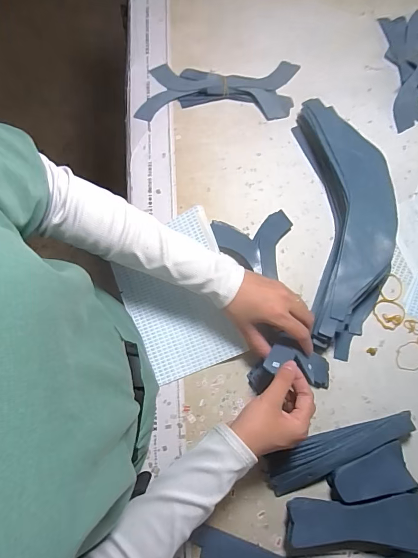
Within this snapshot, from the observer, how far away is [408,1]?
2.036 ft

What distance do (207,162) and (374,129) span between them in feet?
0.862

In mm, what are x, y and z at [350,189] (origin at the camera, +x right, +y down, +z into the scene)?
(185, -116, 482)

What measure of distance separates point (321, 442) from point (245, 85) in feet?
1.688

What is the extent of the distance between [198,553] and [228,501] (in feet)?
0.210

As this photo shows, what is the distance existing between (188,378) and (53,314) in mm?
280

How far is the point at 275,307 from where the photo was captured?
1.313 feet

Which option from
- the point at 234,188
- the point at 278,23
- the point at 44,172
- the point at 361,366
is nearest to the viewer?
the point at 44,172

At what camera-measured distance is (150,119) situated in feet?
1.830

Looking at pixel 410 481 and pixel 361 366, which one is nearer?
pixel 410 481

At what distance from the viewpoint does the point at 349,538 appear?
0.393m

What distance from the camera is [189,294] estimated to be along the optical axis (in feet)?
1.584

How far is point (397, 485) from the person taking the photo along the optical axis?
16.16 inches

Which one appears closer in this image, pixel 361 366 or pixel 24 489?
pixel 24 489

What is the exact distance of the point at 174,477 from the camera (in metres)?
0.344

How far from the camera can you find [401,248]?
51.8cm

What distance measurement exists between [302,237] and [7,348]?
42.3 centimetres

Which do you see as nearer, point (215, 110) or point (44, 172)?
point (44, 172)

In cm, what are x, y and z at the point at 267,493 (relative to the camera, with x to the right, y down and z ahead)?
(7.1, 26.0, 43.0)

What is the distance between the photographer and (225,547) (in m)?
0.407

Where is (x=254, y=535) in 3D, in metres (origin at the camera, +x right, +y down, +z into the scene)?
(0.054, 0.302, 0.416)

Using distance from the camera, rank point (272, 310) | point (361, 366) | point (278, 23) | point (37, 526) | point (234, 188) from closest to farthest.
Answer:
point (37, 526)
point (272, 310)
point (361, 366)
point (234, 188)
point (278, 23)

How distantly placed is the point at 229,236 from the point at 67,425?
0.344 meters
